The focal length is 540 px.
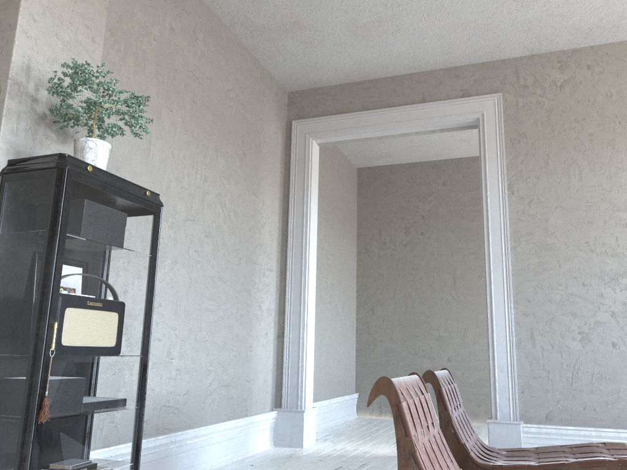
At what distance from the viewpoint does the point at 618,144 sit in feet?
13.9

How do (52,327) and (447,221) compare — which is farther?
(447,221)

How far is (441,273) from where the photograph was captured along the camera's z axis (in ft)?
22.5

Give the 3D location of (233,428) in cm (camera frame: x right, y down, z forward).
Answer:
(-76, 142, 399)

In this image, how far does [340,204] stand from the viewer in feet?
22.2

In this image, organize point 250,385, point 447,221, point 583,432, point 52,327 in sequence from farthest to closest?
point 447,221, point 250,385, point 583,432, point 52,327

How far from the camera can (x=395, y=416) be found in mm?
1718

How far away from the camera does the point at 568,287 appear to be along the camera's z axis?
164 inches

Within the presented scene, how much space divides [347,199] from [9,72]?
506cm

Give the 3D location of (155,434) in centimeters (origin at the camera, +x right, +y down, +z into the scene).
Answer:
(-108, 118, 322)

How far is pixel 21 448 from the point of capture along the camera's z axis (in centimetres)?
170

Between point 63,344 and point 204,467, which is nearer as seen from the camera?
point 63,344

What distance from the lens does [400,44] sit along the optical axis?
4.51 metres

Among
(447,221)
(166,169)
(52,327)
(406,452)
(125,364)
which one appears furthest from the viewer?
(447,221)

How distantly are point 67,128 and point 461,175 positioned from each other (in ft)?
17.7

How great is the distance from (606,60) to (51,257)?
14.3 feet

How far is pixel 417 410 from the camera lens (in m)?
1.88

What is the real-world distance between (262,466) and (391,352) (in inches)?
129

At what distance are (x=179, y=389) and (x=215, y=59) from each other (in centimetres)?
240

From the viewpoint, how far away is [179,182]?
358 cm

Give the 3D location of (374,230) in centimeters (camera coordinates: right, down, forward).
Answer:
(50, -6, 726)

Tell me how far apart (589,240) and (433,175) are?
3155 mm

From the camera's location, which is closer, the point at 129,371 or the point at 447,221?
the point at 129,371
